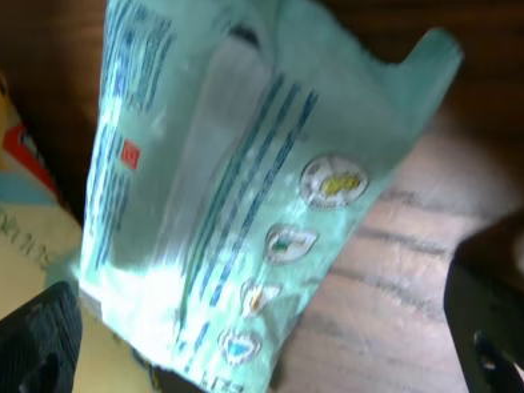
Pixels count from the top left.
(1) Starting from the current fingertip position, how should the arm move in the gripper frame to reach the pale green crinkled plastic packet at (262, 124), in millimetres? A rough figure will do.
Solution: Right by 3 millimetres / up by 43 millimetres / forward by 2 millimetres.
